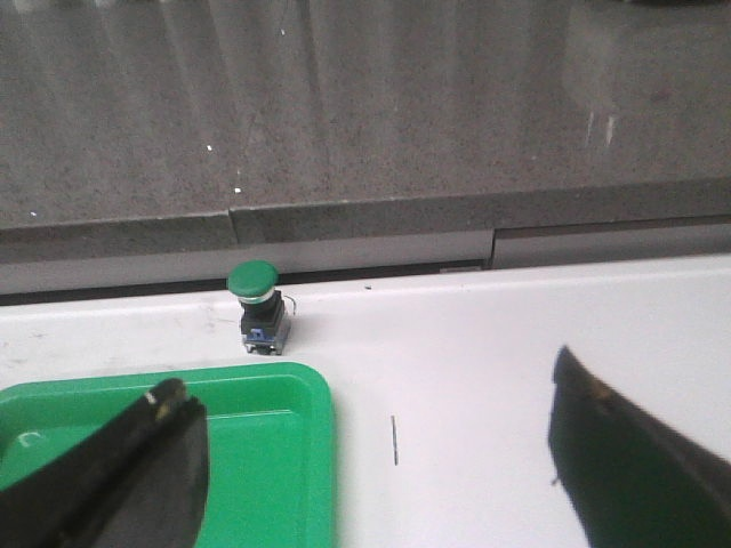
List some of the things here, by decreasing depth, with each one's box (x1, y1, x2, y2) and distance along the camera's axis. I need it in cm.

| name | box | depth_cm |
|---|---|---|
| green push button | [227, 260, 279, 299] | 42.3 |
| green plastic tray | [0, 363, 334, 548] | 40.9 |

